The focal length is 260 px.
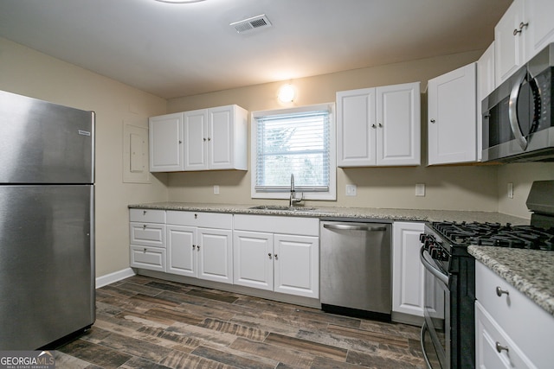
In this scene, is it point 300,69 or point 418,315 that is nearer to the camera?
point 418,315

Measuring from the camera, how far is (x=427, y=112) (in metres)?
2.54

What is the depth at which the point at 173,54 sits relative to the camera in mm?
2586

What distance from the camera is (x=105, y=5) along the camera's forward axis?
185cm

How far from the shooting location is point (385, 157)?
2.49 m

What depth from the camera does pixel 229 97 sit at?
140 inches

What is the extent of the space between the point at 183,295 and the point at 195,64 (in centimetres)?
249

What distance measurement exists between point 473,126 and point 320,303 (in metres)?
1.98

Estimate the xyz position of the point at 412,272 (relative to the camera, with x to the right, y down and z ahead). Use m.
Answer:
(1.11, 0.72, 2.11)

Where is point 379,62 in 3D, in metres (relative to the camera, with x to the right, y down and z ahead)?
(1.08, -1.29, 2.73)

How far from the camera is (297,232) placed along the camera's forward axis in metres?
2.48

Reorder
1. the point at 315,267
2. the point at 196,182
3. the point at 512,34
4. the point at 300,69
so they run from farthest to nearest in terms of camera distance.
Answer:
1. the point at 196,182
2. the point at 300,69
3. the point at 315,267
4. the point at 512,34

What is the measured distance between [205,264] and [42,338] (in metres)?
1.40

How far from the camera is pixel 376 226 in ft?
7.13

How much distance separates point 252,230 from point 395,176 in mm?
1606

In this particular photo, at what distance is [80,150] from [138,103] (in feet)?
6.04

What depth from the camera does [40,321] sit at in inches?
67.6

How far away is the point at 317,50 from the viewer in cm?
249

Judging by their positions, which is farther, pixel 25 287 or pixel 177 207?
pixel 177 207

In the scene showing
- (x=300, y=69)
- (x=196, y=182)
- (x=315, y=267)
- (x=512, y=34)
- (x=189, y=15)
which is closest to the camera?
(x=512, y=34)

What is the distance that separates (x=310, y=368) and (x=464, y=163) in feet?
6.70

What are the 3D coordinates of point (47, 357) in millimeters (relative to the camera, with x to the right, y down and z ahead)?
(-1504, 1133, 1692)

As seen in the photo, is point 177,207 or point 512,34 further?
point 177,207
